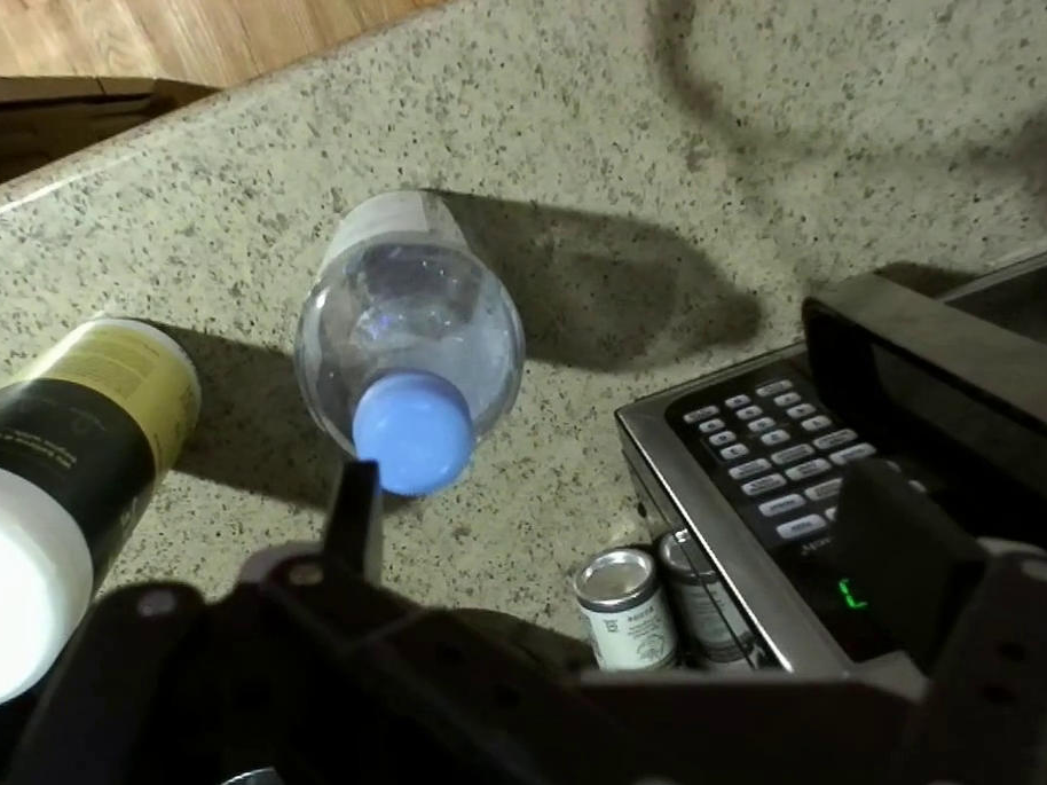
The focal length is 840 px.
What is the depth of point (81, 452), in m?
0.32
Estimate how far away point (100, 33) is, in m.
1.16
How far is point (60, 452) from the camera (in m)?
0.31
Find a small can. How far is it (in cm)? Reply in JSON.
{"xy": [629, 632], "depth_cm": 48.8}
